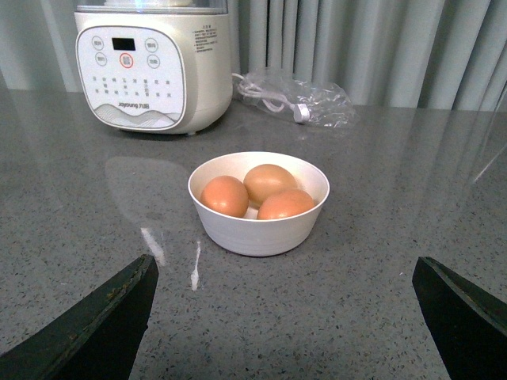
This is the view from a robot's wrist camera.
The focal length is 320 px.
**Advance the TCP 6 centimetres along its approach direction: would it remain short of the white bowl at (261, 229)? True or false?**
true

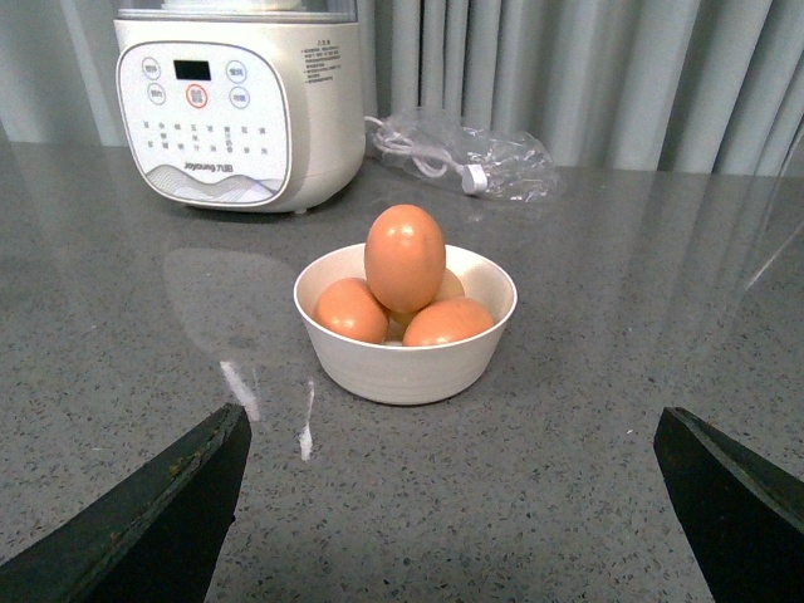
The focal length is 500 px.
**Advance the TCP 50 centimetres along its approach direction: would it remain short of the blender at (240, 113)? True or false?**
false

